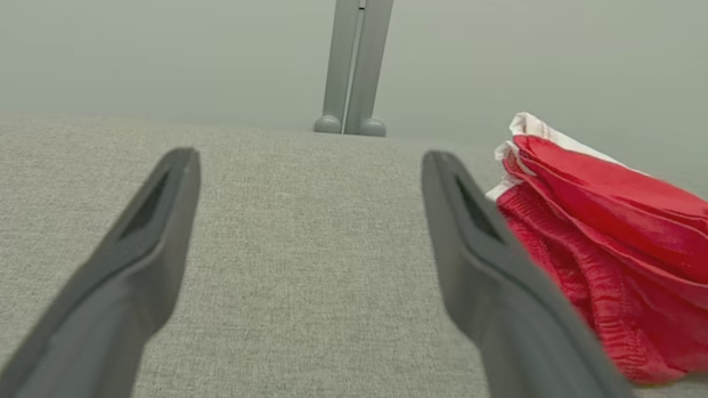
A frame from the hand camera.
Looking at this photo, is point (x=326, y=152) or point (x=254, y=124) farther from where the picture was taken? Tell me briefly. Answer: Point (x=254, y=124) is the more distant one.
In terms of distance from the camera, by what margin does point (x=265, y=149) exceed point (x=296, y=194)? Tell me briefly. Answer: That's about 2.2 inches.
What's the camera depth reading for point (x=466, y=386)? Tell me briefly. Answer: Maybe 10.5 inches.
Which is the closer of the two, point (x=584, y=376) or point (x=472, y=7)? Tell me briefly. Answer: Point (x=584, y=376) sits closer.
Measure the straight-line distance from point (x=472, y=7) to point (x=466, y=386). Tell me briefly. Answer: The distance is about 23.7 inches.
